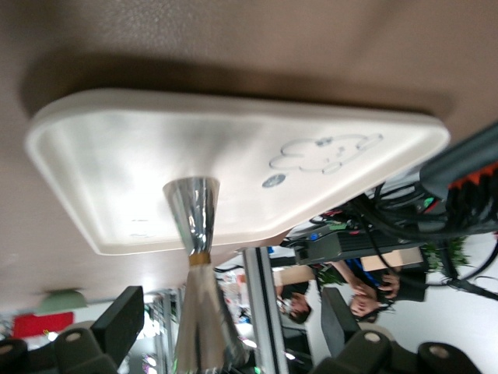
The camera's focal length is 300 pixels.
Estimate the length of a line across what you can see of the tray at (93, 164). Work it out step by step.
Actual span: about 22.1 cm
Opposite edges: (40, 172), (398, 172)
Apparent span = 398 - 40 = 358 px
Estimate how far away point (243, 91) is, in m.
0.126
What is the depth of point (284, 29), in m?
0.098
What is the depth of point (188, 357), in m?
0.171
